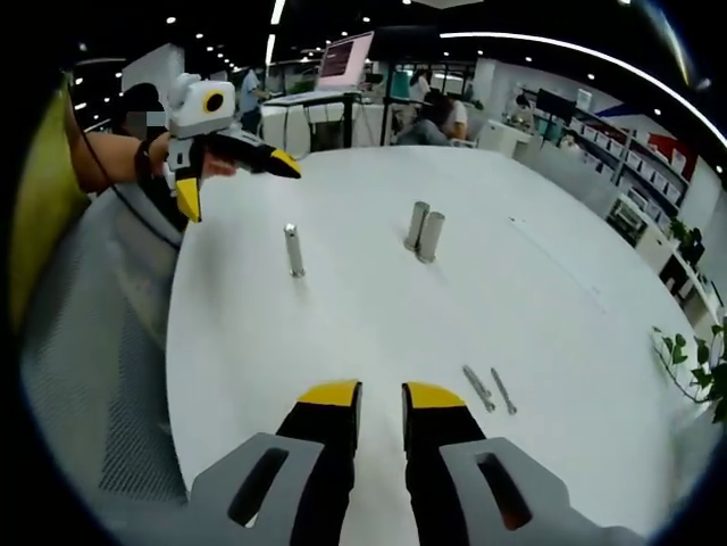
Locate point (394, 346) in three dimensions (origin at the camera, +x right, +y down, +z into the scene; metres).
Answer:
(0.019, 0.062, 0.215)

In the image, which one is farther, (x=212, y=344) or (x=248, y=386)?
(x=212, y=344)

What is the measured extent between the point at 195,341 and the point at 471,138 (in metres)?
2.436

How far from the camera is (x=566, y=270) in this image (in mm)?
323

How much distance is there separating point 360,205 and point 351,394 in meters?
0.348

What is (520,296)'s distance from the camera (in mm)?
271

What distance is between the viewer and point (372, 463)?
13.9 centimetres

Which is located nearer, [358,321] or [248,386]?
[248,386]

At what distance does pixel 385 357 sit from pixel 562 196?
871 mm

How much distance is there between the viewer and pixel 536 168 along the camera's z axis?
0.825 metres

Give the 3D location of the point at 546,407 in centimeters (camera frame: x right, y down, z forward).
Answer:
(16.9, 12.7, 16.6)

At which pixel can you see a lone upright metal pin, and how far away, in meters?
[294,250], 0.243 meters

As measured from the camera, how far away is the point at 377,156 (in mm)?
605

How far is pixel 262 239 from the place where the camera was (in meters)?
0.315

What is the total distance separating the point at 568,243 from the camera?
38.8 cm

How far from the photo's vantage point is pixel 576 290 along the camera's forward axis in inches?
11.35

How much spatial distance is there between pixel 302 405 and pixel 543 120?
4347 millimetres

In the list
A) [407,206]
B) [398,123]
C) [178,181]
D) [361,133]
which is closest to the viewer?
[178,181]
